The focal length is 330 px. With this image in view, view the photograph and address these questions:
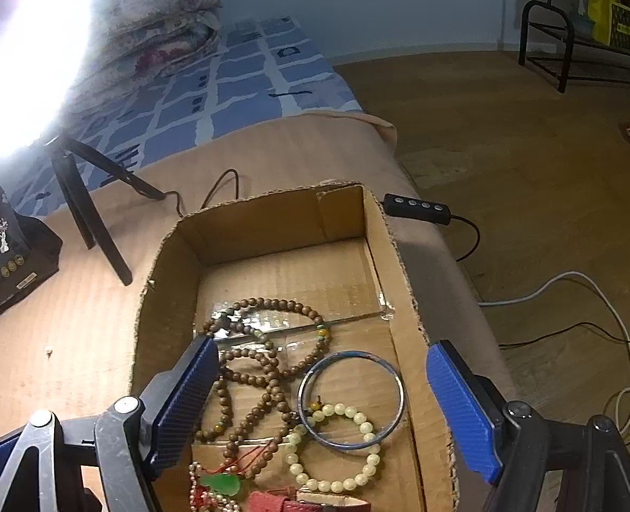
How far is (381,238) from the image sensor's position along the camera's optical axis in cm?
22.1

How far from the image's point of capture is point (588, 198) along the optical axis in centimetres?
65.6

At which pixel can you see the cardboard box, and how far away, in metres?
(264, 223), 0.265 metres

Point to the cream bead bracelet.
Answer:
(338,449)

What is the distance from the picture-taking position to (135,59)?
2.514 ft

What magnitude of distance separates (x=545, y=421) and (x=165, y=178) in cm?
48.0

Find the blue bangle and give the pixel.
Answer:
[351,401]

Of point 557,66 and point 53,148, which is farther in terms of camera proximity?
point 557,66

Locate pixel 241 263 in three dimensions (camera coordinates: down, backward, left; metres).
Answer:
(0.007, -0.288, 0.066)

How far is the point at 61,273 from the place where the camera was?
0.35 m

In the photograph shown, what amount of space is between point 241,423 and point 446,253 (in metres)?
0.22

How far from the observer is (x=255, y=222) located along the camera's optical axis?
0.26 meters

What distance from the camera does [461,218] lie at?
27.61 inches

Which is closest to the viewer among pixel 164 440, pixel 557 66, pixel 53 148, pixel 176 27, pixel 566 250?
pixel 164 440

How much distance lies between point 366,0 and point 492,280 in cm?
135.9

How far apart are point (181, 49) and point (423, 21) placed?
3.878ft

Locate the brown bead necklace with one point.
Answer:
(264, 361)

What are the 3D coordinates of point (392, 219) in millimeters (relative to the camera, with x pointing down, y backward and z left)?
(-36, -314, -76)

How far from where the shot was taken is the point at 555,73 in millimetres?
1017

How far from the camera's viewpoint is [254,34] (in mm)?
967

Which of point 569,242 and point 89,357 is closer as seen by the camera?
point 89,357
